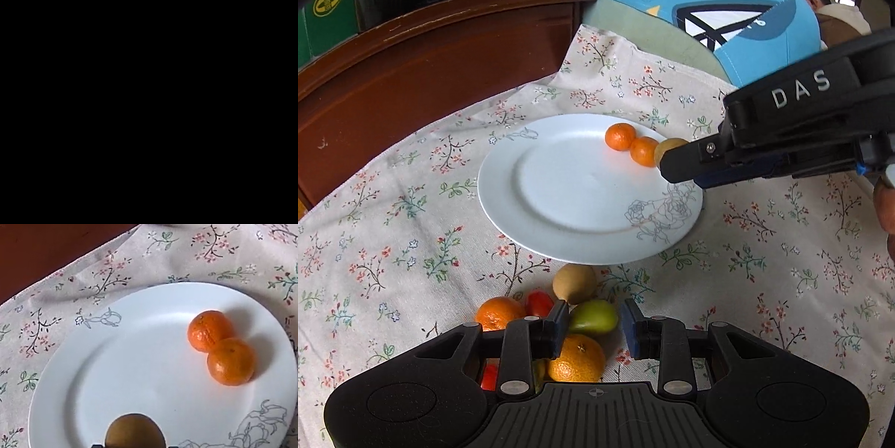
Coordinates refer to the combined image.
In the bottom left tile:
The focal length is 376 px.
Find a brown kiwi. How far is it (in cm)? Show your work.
Pixel: (135, 443)
Edges: (105, 444), (166, 444)
Size in pixels = 166 − 105 = 61 px
Physical size ≈ 2.4 cm
Distance = focal length × physical size ÷ size in pixels = 376 × 2.4 ÷ 61 = 14.8 cm
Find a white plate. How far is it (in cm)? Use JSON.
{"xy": [97, 381], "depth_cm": 30.5}
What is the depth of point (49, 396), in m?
0.306
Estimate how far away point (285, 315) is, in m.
0.273
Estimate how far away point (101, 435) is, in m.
0.273
